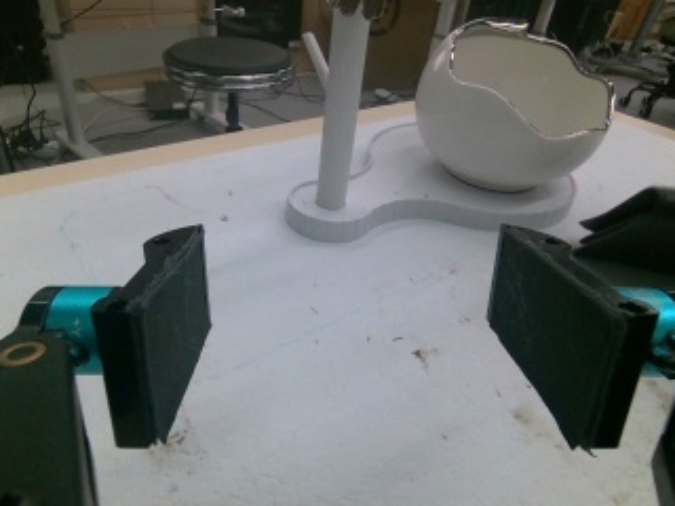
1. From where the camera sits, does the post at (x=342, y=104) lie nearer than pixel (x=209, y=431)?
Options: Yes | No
No
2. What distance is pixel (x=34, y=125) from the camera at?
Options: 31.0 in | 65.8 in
65.8 in
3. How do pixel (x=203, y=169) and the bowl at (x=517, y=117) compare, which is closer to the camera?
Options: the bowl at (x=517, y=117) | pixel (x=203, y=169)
the bowl at (x=517, y=117)
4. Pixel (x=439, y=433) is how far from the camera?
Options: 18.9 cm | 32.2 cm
18.9 cm
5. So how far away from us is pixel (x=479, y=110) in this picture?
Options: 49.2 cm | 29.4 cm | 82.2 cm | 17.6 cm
29.4 cm
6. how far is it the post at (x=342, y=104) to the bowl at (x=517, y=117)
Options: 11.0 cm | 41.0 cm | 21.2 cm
11.0 cm
